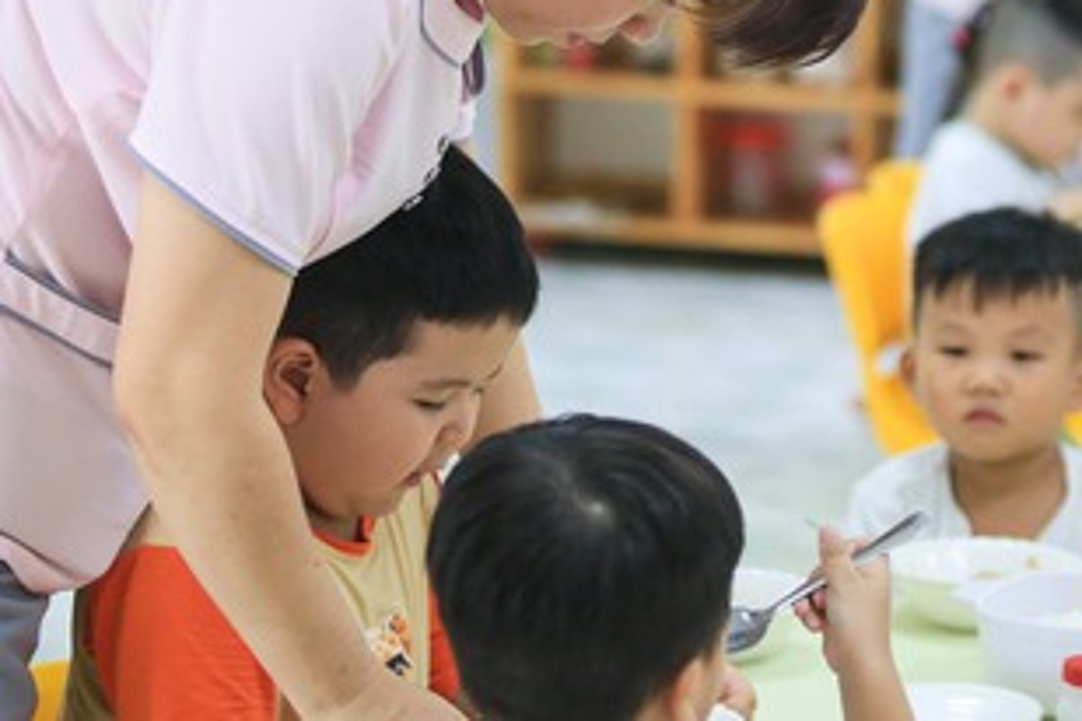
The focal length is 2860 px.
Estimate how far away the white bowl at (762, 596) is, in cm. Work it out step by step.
Edge pixels: (760, 566), (760, 661)
Actual size parallel to the image plane ~ 7.5 cm
Size in the image = 661 - 566 = 95 px
Distance = focal length * actual size / size in the image = 2860 * 7.5 / 95 = 225.8 cm
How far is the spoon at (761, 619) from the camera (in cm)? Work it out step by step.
Edge pixels: (725, 648), (921, 512)
Actual size parallel to the image plane ~ 18.0 cm
Size in the image = sqrt((921 - 725)**2 + (648 - 512)**2) = 239 px
Distance = focal length * actual size / size in the image = 2860 * 18.0 / 239 = 215.4 cm
